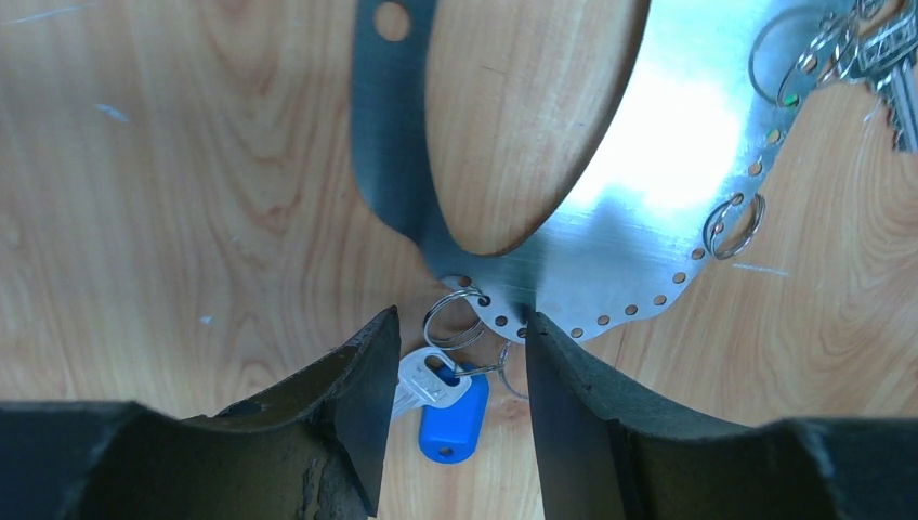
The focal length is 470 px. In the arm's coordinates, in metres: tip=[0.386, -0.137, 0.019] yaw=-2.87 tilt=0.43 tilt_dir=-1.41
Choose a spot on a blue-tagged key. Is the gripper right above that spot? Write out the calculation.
Blue-tagged key: pixel (450, 425)
Going straight down, the gripper lands at: (462, 307)
Gap right in the picture ~ -0.003 m
Gap up in the picture ~ -0.049 m
Picture right, in the arm's axes = (cos(yaw), sin(yaw)) = (cos(-2.87), sin(-2.87)) = (-0.963, -0.268)
Picture up, in the arm's axes = (-sin(yaw), cos(yaw)) = (0.268, -0.963)
Move = gap right * picture right + gap up * picture up = -0.003 * (-0.963, -0.268) + (-0.049) * (0.268, -0.963) = (-0.010, 0.048) m
New position = tip + move = (0.386, -0.137) + (-0.010, 0.048) = (0.376, -0.089) m
Distance to move = sqrt((-0.010)**2 + 0.048**2) = 0.049 m
Lined up (within 0.02 m)? 0.049 >= 0.02, so no
